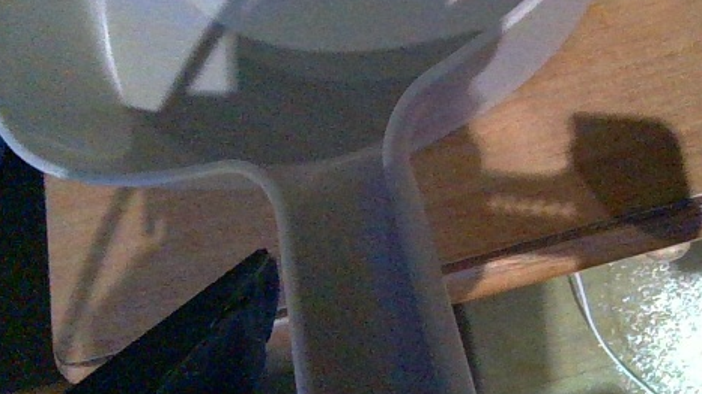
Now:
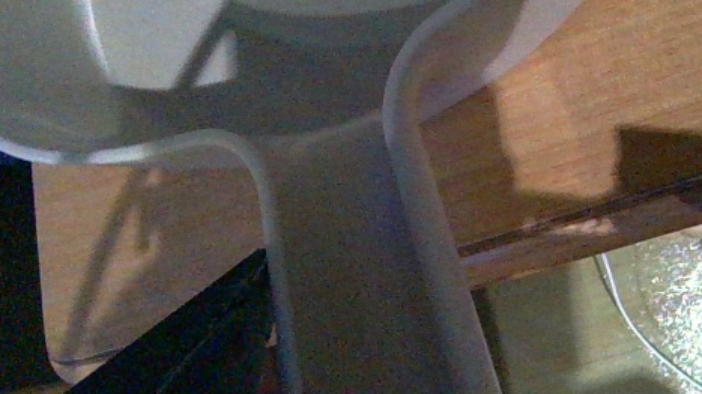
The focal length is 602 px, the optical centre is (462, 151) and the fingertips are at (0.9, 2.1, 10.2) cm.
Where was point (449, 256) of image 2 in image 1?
[437, 278]
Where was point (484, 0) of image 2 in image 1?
[471, 59]
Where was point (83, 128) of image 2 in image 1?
[99, 147]
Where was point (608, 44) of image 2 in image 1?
[576, 89]
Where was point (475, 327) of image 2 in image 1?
[457, 341]
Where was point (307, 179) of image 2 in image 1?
[316, 206]
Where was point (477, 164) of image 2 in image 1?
[459, 192]
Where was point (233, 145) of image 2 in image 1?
[254, 175]
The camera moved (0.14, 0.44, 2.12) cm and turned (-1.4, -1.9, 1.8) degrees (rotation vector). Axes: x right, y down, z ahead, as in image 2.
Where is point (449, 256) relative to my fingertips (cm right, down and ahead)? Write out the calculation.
In image 1: (437, 278)
Lens distortion: small, but the shift is too small to rely on once the turn is undone
Estimated depth ≈ 9.1 cm
Right of the camera = (x - centre x) * depth / focal length = (449 - 462) * 9.1 / 602 = -0.2 cm
Down from the camera = (y - centre y) * depth / focal length = (256 - 151) * 9.1 / 602 = 1.6 cm
From the fingertips = (right, down, depth) - fingertips = (-0.2, 1.6, 9.1) - (0.9, 2.1, 10.2) = (-1.1, -0.5, -1.1) cm
Would the fingertips close on that exact spot? yes
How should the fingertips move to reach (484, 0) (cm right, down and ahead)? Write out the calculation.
In image 1: (471, 59)
Lens distortion: small
Without the rotation = (471, 59) rotated by (1.4, 1.9, -1.8) degrees = (488, 43)
Disparity in y = 43 - 0 = 43 px
Pixels from centre = 43 - 151 = -108 px
Depth = (focal length * move down - pixels from centre * move ahead) / disparity = (602 * 0.44 - (-108) * 2.12) / 43 = (264.88 - (-228.96)) / 43 = 493.84 / 43 = 11.5 cm
Right of the camera = (x - centre x) * depth / focal length = (484 - 462) * 11.5 / 602 = 0.4 cm
Down from the camera = (y - centre y) * depth / focal length = (0 - 151) * 11.5 / 602 = -2.9 cm
From the fingertips = (right, down, depth) - fingertips = (0.4, -2.9, 11.5) - (0.9, 2.1, 10.2) = (-0.5, -5.0, 1.3) cm
Would the fingertips close on that exact spot? no
